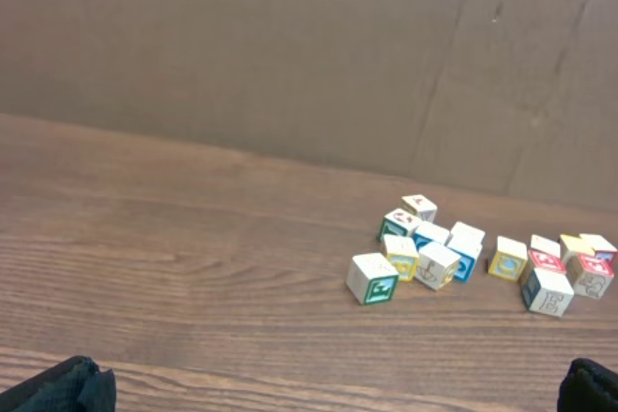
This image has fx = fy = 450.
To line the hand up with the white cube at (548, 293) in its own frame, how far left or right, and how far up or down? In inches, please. Right 8.0 inches / down 6.3 inches.
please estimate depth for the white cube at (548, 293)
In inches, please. Roughly 15.8 inches.
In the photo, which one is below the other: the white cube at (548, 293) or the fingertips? The fingertips.
